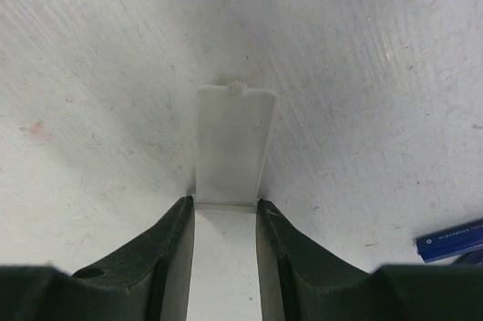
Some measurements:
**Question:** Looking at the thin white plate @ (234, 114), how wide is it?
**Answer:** Approx. 2.4 cm.

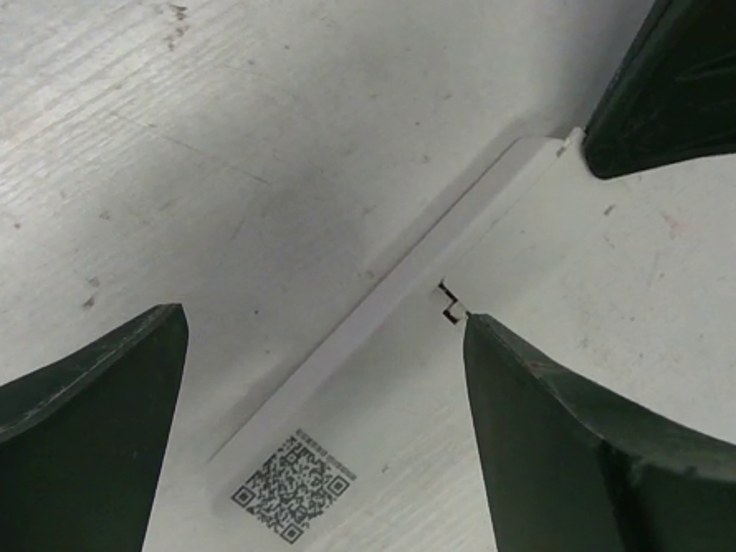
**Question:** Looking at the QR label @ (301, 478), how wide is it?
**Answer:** Approx. 2.7 cm.

